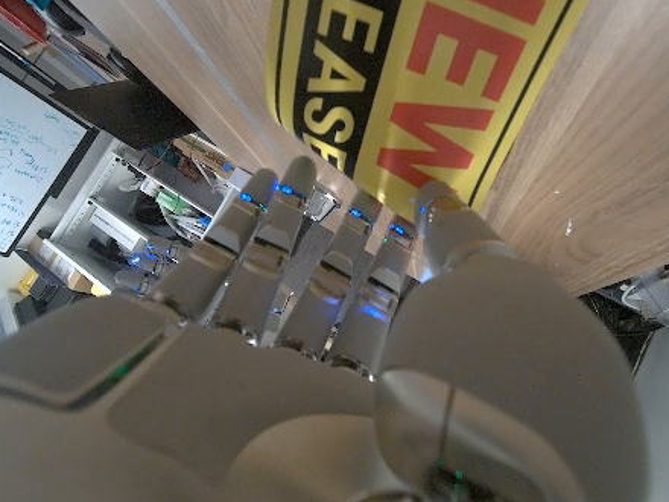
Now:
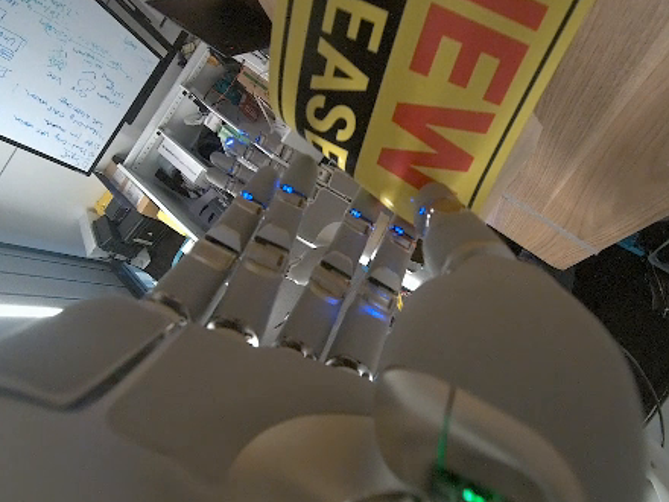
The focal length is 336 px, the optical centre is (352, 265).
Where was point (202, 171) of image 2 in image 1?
[141, 238]
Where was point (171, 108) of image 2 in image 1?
[103, 176]
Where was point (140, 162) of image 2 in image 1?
[70, 234]
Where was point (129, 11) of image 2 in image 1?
[50, 86]
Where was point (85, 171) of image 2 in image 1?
[3, 251]
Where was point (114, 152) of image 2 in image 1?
[40, 227]
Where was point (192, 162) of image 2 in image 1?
[128, 229]
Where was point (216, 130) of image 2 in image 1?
[154, 195]
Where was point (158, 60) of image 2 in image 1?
[86, 130]
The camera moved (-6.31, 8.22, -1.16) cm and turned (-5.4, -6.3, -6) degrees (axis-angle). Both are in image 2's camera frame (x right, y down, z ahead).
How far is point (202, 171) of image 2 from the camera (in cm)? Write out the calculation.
Same point in image 1: (141, 238)
Lens distortion: small, but non-square pixels can throw off triangulation
Depth by eye ≈ 213.6 cm
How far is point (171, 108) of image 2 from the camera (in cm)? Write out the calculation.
Same point in image 1: (103, 176)
Lens distortion: small, but non-square pixels can throw off triangulation
Depth by eye ≈ 220.3 cm
